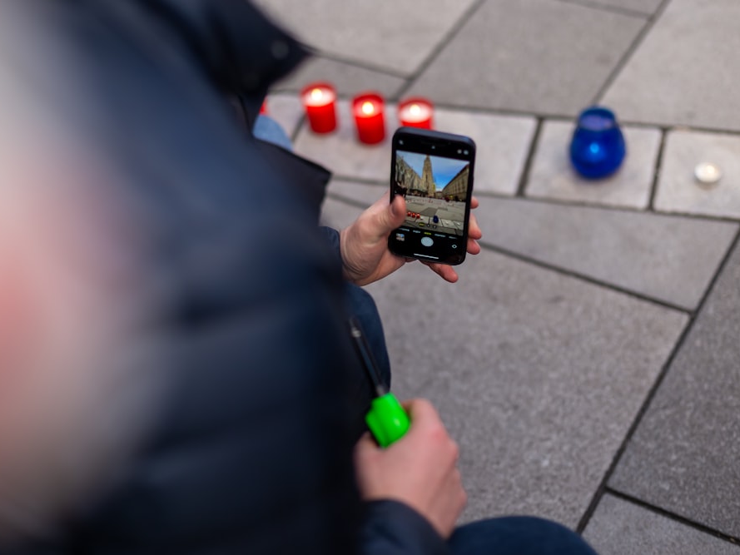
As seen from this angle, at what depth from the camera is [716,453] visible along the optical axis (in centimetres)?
200

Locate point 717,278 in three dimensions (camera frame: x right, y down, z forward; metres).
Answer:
(0.98, 0.00, 2.37)

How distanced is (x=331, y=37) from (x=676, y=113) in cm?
139

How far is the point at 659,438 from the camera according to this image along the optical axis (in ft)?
6.73

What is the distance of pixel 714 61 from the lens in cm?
300

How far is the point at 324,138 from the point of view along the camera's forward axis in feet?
9.85

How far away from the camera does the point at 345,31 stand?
345 centimetres

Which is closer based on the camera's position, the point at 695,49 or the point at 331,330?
the point at 331,330

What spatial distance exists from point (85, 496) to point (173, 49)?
38 cm

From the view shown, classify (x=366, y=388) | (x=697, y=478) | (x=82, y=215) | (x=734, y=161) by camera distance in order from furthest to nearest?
1. (x=734, y=161)
2. (x=697, y=478)
3. (x=366, y=388)
4. (x=82, y=215)

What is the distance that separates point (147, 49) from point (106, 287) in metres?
0.21

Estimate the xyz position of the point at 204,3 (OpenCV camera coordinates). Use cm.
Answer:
(-15, -25, 78)

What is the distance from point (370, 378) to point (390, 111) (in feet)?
6.47

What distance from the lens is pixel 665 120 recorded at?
9.25 ft

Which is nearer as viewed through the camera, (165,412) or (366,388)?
(165,412)

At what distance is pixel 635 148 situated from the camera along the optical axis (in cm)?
275

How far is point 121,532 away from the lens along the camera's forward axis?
2.27ft

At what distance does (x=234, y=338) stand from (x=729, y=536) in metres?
1.58

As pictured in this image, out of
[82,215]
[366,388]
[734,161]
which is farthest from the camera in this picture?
[734,161]

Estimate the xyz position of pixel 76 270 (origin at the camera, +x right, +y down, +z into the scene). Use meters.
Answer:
(-0.22, 0.00, 0.63)

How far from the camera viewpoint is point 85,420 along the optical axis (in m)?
0.66

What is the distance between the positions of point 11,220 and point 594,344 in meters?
1.88

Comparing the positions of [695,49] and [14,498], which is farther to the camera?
[695,49]
